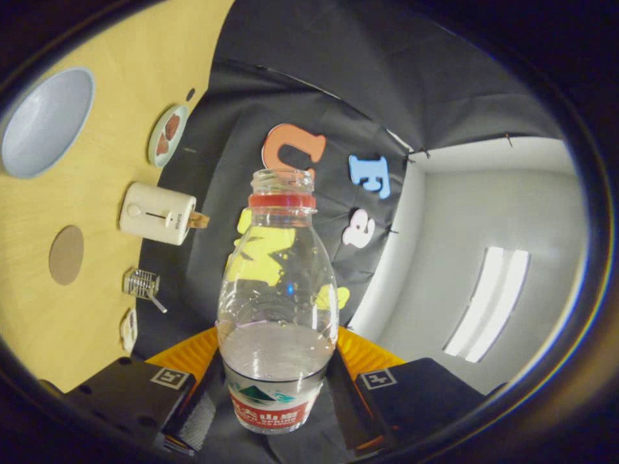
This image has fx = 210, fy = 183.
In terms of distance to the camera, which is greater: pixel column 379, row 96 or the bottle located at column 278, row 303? pixel column 379, row 96
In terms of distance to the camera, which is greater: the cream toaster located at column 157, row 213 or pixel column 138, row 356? pixel column 138, row 356
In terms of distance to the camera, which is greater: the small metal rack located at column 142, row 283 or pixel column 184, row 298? pixel column 184, row 298
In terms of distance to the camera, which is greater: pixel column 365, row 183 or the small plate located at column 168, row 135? pixel column 365, row 183
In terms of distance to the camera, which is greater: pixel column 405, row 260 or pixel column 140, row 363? pixel column 405, row 260
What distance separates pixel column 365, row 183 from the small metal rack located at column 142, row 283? 1215mm
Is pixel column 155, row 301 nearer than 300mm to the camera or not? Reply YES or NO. NO
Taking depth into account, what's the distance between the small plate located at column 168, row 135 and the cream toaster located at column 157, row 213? 284mm
